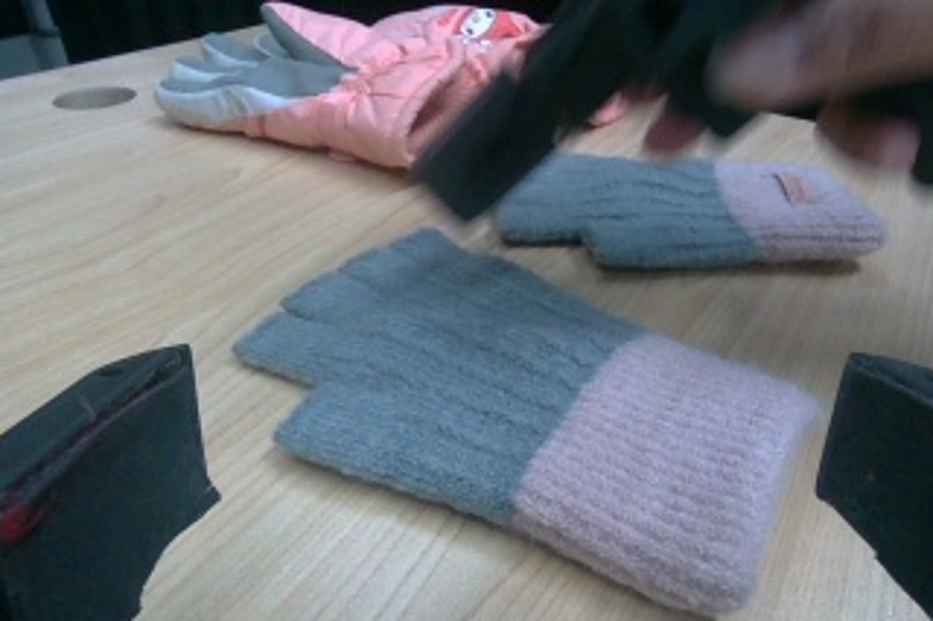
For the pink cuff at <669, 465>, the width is 5 centimetres.
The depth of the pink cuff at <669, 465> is 15 centimetres.
